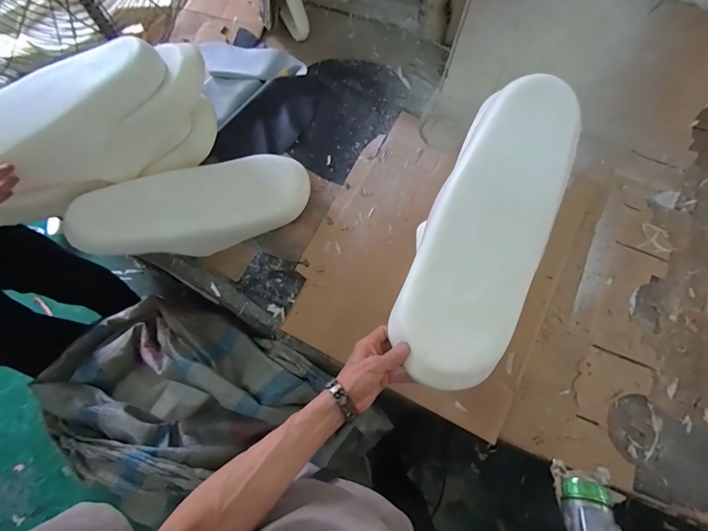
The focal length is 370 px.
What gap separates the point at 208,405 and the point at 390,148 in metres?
0.927

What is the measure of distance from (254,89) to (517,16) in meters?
0.613

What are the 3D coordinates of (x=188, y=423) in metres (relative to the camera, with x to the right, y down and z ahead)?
(-0.487, 0.465, 1.076)

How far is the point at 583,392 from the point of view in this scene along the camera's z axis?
711 millimetres

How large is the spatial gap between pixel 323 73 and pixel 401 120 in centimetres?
24.3

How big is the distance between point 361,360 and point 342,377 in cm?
3.5

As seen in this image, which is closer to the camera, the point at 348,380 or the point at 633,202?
the point at 348,380

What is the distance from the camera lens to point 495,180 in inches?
18.87

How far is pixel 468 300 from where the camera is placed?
1.621 feet

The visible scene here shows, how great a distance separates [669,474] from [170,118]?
1177 millimetres

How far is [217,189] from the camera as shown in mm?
773

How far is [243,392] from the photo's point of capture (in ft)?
2.639

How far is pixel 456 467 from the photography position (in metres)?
1.326

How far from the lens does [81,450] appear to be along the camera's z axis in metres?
0.923

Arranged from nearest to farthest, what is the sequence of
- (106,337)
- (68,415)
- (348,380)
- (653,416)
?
(348,380)
(653,416)
(68,415)
(106,337)

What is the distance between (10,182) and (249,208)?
0.396 metres

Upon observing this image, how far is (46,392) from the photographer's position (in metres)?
0.963

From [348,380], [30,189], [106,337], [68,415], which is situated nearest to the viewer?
[348,380]

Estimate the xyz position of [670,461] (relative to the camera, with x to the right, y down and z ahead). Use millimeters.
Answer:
(602, 373, 695)

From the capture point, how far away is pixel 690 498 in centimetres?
68.2

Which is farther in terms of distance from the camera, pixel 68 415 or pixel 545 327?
pixel 68 415

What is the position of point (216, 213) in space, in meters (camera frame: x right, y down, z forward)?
(-0.295, -0.113, 0.786)

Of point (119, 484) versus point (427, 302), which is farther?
point (119, 484)
